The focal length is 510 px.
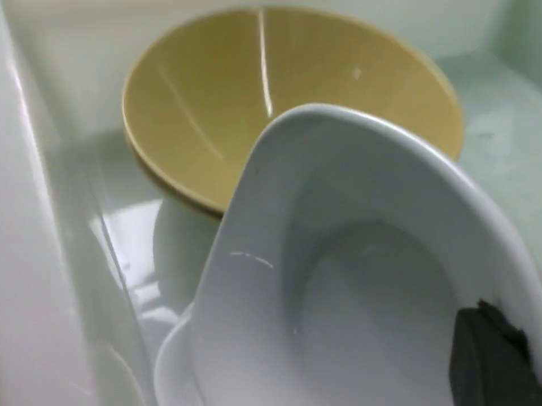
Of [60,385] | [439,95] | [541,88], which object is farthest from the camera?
[541,88]

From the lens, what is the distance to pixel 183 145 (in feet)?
1.22

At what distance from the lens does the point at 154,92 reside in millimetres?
362

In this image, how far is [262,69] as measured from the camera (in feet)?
1.36

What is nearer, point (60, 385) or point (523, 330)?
point (523, 330)

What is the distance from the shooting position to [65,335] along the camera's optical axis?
0.21m

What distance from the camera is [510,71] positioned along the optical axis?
21.14 inches

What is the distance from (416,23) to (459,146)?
7.60 inches

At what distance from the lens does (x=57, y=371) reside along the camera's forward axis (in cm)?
20.2

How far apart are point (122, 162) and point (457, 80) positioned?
0.35 meters

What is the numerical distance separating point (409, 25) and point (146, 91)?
0.26 metres

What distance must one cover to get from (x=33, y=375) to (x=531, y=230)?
374mm

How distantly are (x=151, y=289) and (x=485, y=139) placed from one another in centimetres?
33.8

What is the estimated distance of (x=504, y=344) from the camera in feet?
0.29

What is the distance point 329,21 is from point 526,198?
0.23m

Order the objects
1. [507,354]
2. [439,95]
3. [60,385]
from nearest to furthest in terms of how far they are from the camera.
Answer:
[507,354], [60,385], [439,95]

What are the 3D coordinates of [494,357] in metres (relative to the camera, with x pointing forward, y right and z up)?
(0.086, 0.039, -0.027)

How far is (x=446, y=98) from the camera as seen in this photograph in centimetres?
35.8

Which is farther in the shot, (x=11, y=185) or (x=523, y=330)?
(x=11, y=185)

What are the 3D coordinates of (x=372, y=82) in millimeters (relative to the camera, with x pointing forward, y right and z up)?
(396, 79, 94)

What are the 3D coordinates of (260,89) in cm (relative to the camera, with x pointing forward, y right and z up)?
(41.6, -0.8, 9.1)

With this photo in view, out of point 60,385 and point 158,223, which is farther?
point 158,223

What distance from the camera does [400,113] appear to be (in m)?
0.38
